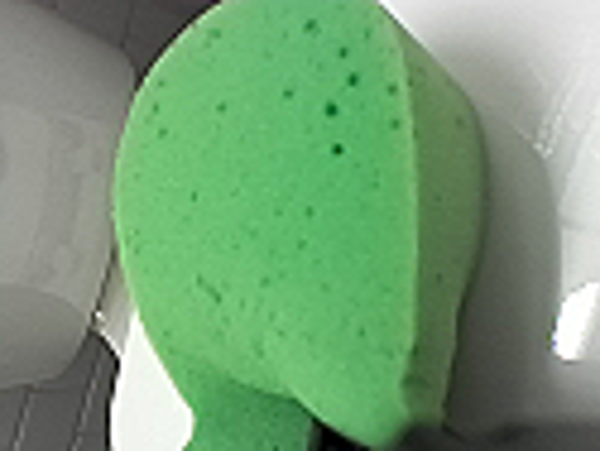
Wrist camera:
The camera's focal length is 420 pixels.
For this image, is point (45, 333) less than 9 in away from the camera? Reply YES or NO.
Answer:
NO.
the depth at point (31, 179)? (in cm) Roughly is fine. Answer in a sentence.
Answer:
The range from the camera to point (31, 179) is 31 cm.
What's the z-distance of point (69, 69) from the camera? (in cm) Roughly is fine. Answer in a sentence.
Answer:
The z-distance from the camera to point (69, 69) is 33 cm.
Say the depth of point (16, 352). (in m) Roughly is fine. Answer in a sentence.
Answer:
The camera sees point (16, 352) at a depth of 0.35 m.
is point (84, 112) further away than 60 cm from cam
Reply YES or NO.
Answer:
NO.
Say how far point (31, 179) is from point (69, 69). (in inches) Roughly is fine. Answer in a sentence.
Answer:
Measured point to point, point (31, 179) and point (69, 69) are 4 in apart.
